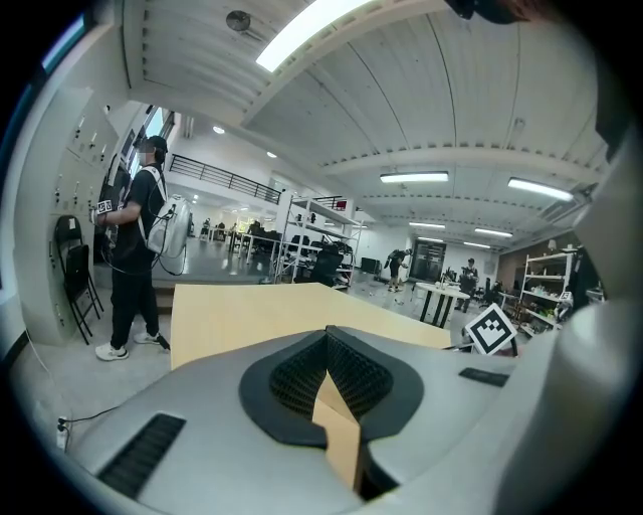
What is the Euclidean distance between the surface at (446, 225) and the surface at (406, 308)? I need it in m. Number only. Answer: 3.51
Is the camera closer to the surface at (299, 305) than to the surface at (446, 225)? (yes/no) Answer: yes
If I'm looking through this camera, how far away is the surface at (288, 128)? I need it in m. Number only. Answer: 1.94
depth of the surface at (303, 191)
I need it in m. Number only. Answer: 5.63
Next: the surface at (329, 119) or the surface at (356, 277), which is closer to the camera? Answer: surface at (329, 119)
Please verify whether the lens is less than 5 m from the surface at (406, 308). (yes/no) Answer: yes
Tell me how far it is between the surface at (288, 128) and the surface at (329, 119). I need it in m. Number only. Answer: 0.69
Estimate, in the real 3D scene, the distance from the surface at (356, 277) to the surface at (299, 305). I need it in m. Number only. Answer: 4.68
